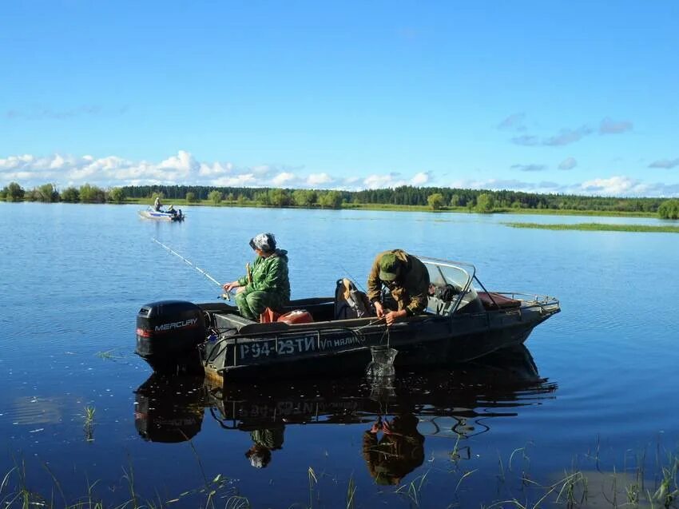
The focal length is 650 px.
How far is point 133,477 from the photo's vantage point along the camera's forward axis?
231 inches

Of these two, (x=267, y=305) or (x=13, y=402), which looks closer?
(x=13, y=402)

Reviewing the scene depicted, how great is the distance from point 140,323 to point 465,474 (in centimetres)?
475

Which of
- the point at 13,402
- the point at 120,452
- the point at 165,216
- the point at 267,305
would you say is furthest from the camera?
the point at 165,216

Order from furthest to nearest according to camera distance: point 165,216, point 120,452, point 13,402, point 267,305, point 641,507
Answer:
point 165,216 > point 267,305 > point 13,402 > point 120,452 > point 641,507

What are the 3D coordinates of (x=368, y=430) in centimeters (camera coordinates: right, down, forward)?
(34, 204, 761)

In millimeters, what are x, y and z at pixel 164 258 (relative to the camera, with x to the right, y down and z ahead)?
(-7075, 161, 26406)

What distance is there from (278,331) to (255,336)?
35cm

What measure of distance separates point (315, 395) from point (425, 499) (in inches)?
127

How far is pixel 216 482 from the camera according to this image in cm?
596

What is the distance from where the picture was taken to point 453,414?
836 cm

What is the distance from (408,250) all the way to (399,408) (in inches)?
1071

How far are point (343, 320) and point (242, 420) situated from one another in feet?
8.62

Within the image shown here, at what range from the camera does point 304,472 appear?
20.7ft

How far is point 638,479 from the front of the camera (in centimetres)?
623

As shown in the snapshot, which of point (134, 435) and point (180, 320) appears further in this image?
point (180, 320)

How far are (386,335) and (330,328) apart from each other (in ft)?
3.00

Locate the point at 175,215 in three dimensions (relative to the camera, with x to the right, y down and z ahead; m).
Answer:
(-15.31, -3.65, 61.03)

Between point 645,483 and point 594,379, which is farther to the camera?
point 594,379

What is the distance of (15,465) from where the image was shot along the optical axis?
20.2 ft

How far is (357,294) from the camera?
10.3 meters

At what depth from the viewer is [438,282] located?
11164mm

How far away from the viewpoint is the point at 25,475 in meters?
5.89
